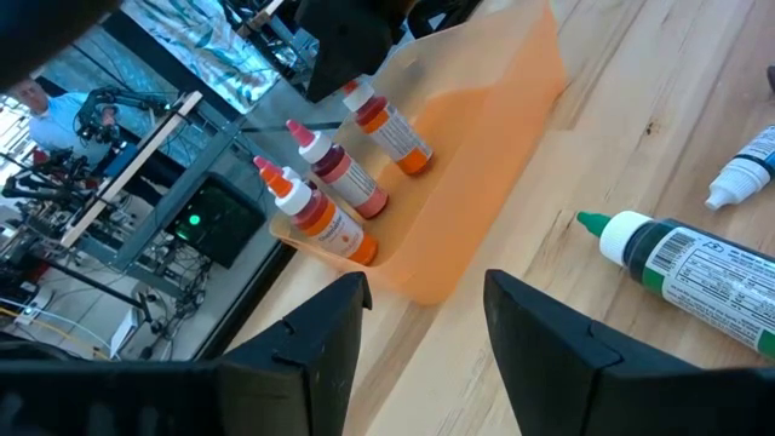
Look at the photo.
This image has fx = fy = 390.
Question: Would you mind estimating how wide the orange-tipped bottle located at (321, 219) is? [centimeters] Answer in a sentence.
Answer: It measures about 3.2 centimeters.

Question: What's the biggest dimension of the orange-tipped bottle located at (321, 219)? [centimeters] Answer in a sentence.
Answer: It measures roughly 11.7 centimeters.

Question: Find the distance between the green bottle located at (709, 274) and the orange-tipped bottle located at (321, 219). [centimeters] Tell me briefly.
Answer: About 23.8 centimeters.

Question: Estimate the distance from the camera to the green bottle located at (709, 274). [centimeters] Answer in a sentence.
Answer: It's 15.4 centimeters away.

